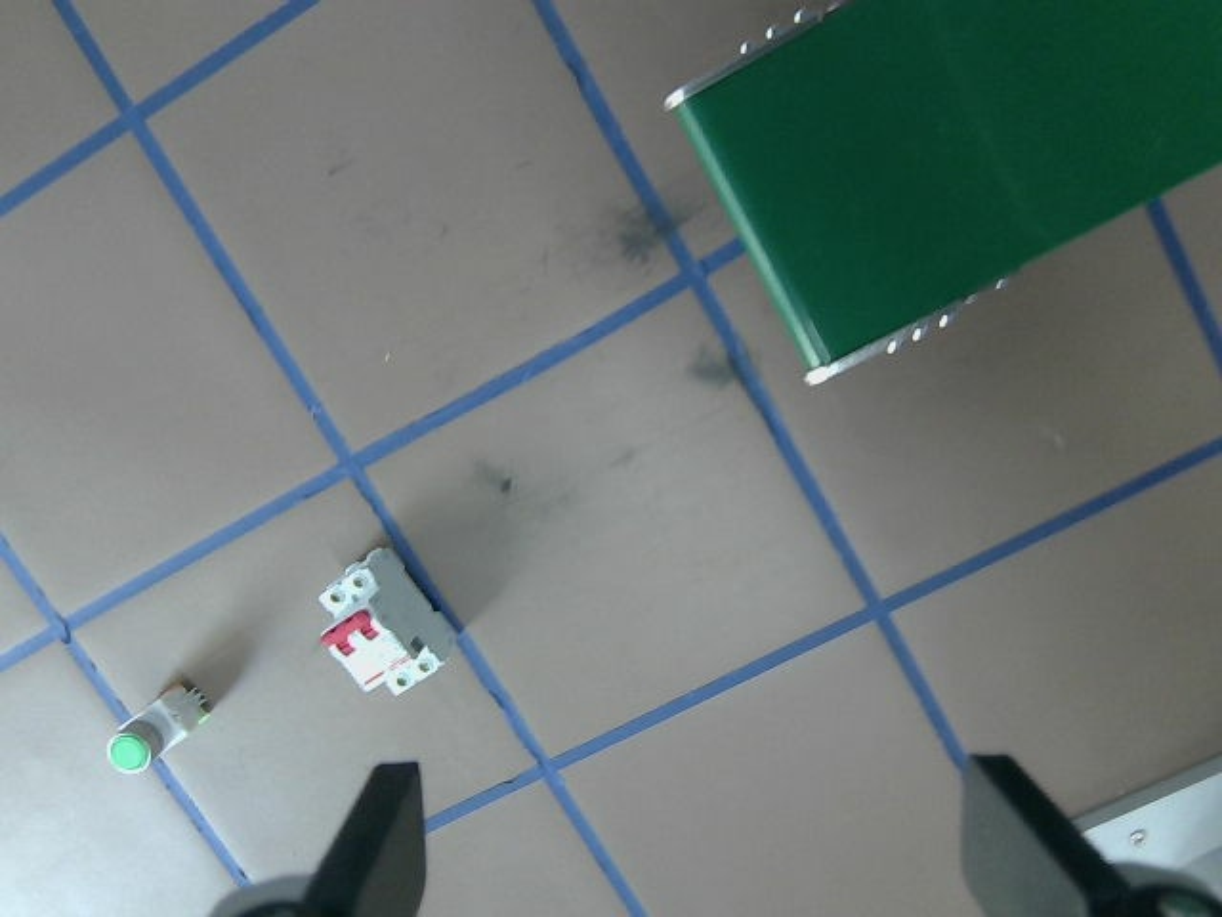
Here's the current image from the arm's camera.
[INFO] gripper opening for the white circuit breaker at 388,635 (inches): 2.6
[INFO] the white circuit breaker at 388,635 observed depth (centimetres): 51.3
